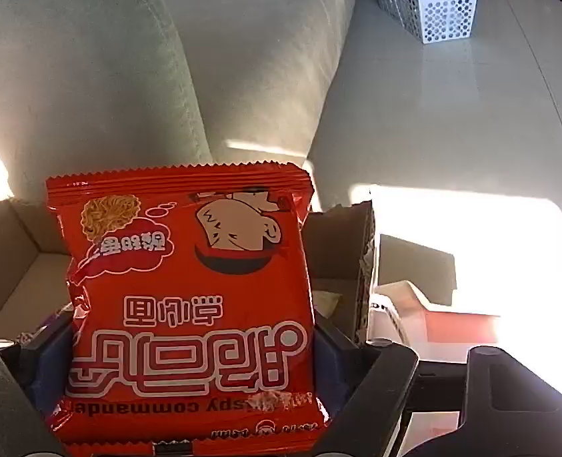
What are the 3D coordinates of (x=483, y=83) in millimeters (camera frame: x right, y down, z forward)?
(505, -339, 1108)

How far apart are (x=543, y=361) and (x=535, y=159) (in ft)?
1.465

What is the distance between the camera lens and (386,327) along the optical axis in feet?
0.810

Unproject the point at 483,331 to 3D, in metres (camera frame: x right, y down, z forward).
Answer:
(0.129, 0.065, 0.293)

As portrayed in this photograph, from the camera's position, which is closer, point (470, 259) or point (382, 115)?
point (470, 259)

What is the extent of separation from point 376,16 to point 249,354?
1.538 meters

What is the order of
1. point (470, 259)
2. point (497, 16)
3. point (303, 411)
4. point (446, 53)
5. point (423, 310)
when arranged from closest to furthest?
point (303, 411), point (423, 310), point (470, 259), point (446, 53), point (497, 16)

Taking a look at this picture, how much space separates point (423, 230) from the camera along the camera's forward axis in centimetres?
79.7

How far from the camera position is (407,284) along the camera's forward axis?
0.348 metres

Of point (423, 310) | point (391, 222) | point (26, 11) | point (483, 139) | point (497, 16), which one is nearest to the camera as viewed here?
point (26, 11)

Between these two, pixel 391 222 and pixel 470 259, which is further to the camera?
pixel 391 222

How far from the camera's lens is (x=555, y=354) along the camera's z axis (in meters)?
0.591

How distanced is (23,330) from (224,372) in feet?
0.900

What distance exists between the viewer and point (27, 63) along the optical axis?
0.862 ft

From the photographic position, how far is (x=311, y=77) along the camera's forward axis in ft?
2.152

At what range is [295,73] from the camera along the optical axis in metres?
0.593

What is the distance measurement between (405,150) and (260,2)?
438 millimetres

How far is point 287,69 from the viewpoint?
57.2 cm

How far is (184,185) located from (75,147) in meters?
0.201

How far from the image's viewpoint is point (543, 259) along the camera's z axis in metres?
0.709

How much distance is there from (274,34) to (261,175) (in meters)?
0.498

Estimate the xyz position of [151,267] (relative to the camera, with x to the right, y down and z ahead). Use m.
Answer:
(-0.032, 0.010, 0.121)

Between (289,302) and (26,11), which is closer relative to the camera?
(289,302)
